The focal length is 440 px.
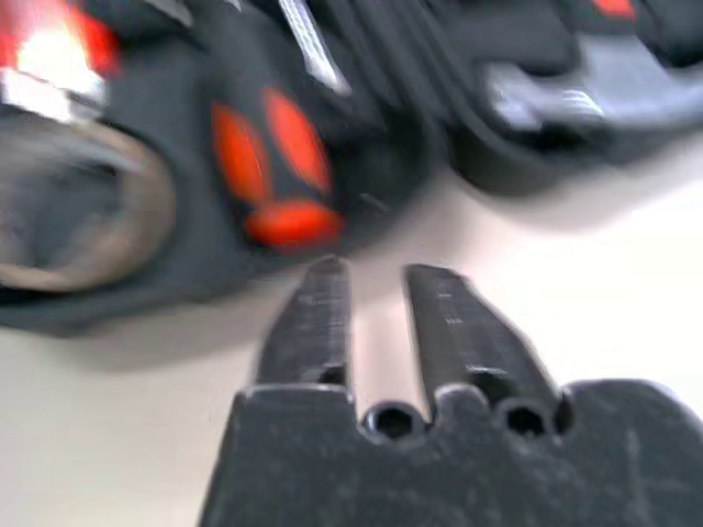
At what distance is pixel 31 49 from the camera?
136 millimetres

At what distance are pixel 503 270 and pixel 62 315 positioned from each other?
0.418ft

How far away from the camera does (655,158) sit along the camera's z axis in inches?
6.35

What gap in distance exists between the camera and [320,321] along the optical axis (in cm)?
7.6

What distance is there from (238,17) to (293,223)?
7.8 centimetres

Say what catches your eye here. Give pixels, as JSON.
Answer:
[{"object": "tape roll", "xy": [77, 214]}]

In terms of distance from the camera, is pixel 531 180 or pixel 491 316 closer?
pixel 491 316

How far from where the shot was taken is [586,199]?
15.3cm

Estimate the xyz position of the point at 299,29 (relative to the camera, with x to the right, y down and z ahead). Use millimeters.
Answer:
(-16, -80, 149)

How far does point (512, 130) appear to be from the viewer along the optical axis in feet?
0.450

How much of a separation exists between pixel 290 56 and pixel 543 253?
4.19 inches

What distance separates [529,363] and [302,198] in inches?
2.95

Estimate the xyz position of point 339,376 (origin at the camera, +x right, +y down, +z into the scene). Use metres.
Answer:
(-0.001, 0.018, 0.067)

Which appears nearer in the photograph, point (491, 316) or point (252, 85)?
point (491, 316)

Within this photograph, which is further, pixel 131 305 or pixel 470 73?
pixel 470 73

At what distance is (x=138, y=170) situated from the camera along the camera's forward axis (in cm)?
11.9

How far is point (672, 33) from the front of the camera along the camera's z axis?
0.523ft

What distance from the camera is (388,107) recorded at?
139mm
